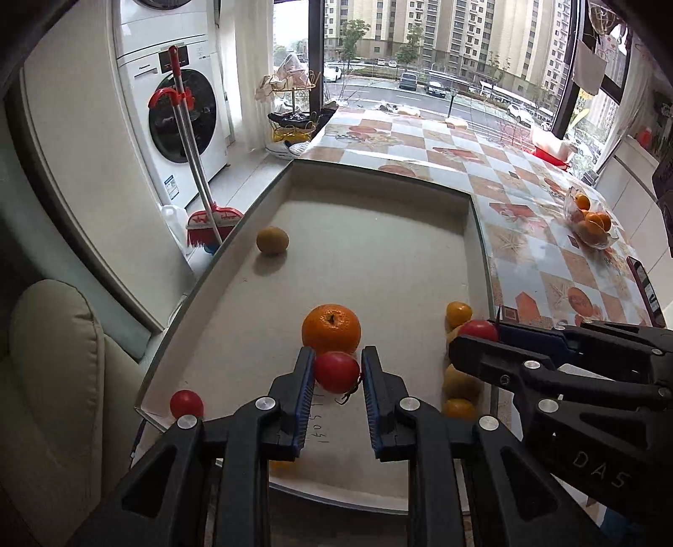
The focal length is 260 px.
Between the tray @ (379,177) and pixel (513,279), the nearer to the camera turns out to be pixel (513,279).
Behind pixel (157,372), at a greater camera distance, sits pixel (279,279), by 8.0 cm.
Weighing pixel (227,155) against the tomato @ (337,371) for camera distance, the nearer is the tomato @ (337,371).
